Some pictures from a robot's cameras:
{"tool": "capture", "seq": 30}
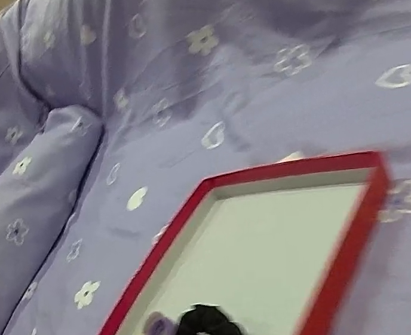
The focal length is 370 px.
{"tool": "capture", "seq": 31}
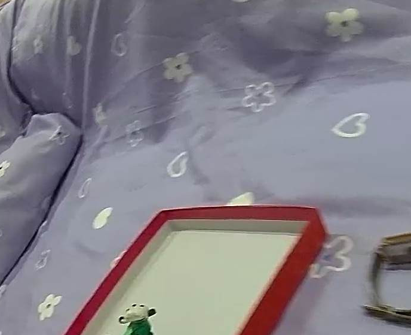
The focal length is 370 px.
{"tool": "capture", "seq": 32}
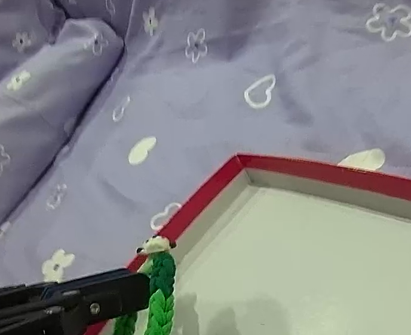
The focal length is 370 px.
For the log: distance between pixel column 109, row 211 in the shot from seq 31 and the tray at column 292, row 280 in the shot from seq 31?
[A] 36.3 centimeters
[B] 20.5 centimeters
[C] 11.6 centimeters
[A] 36.3 centimeters
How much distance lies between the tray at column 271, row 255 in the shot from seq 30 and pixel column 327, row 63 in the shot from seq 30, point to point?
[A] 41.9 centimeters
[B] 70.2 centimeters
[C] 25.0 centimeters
[C] 25.0 centimeters
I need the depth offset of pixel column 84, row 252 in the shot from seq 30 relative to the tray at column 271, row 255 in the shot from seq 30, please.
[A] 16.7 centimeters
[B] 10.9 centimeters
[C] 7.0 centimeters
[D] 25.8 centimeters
[D] 25.8 centimeters
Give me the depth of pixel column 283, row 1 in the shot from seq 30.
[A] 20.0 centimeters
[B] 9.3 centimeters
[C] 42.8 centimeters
[C] 42.8 centimeters
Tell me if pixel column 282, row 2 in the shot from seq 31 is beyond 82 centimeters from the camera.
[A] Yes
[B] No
[B] No
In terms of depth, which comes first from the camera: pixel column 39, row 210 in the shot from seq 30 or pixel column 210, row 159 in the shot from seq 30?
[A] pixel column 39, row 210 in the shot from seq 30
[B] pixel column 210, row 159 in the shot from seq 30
[B] pixel column 210, row 159 in the shot from seq 30
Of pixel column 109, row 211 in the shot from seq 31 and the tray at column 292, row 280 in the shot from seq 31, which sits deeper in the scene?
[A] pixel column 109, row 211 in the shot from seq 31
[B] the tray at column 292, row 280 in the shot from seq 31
[A] pixel column 109, row 211 in the shot from seq 31
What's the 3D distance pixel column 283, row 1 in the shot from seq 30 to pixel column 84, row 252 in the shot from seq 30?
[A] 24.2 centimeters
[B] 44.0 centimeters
[B] 44.0 centimeters
